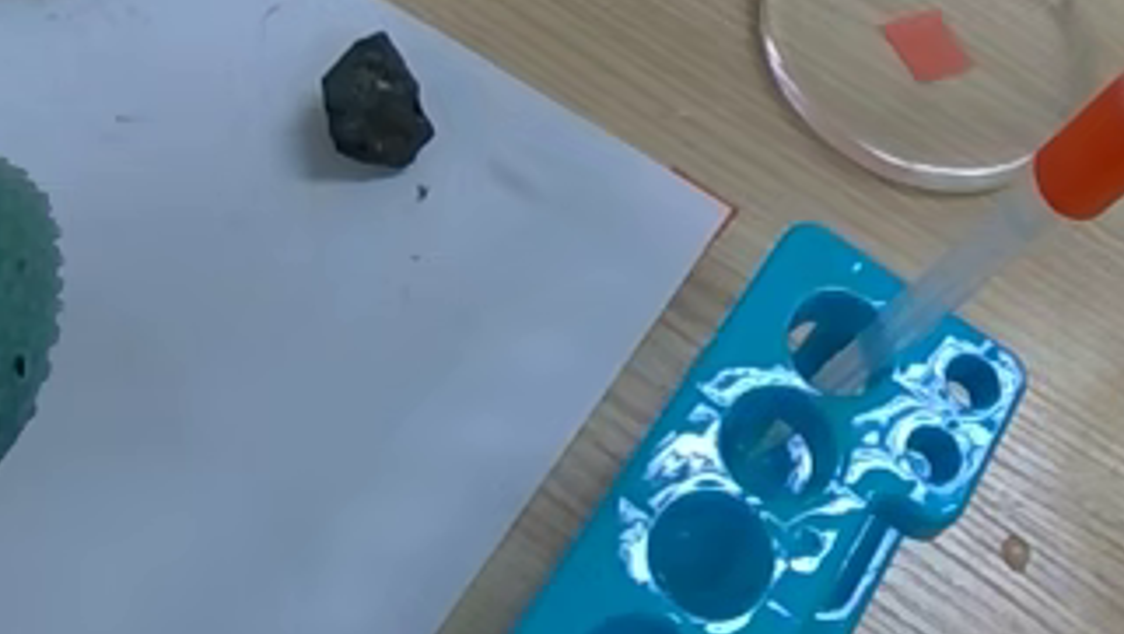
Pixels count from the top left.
Question: If someone looks at a mirrored copy of this photo, which side, right or left, should they search for the dark grey mineral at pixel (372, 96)?
Answer: right

Question: To get rid of the dark grey mineral with a single half-width crop, which side should I cut away, right or left?
Answer: left

